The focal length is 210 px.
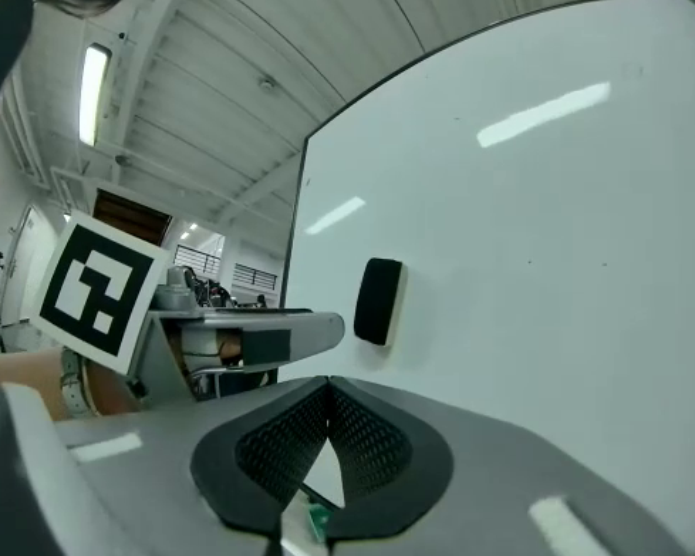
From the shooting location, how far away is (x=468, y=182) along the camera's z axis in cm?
23.4

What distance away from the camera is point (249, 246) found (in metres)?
3.209

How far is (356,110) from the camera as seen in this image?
1.358 feet

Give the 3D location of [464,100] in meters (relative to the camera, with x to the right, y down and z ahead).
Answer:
(0.178, -0.266, 0.248)

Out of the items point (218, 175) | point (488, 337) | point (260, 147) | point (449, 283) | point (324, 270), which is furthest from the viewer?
point (218, 175)

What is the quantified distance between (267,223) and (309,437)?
325.6 centimetres

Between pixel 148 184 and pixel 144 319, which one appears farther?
pixel 148 184

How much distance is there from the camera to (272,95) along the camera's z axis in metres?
1.261

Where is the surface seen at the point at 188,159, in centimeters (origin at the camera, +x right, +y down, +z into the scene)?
(-165.9, -125.9, 175.8)

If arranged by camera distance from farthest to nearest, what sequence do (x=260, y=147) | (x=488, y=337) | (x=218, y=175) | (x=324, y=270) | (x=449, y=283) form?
1. (x=218, y=175)
2. (x=260, y=147)
3. (x=324, y=270)
4. (x=449, y=283)
5. (x=488, y=337)

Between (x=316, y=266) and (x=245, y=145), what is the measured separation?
6.644ft

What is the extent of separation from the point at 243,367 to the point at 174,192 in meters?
3.180

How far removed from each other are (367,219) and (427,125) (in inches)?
7.04

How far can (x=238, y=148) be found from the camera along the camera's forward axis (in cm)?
173.8

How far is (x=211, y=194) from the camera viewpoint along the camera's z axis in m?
2.354

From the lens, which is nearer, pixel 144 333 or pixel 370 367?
pixel 144 333

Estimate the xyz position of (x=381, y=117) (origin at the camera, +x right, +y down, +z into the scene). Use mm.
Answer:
(69, -308, 355)

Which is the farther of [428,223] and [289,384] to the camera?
[428,223]

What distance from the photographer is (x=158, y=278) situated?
83 millimetres

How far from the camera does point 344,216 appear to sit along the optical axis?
1.202 feet

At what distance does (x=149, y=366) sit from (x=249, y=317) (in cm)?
5.9

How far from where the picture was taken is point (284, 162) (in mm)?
1979

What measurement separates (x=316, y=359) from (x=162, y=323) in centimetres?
27.8
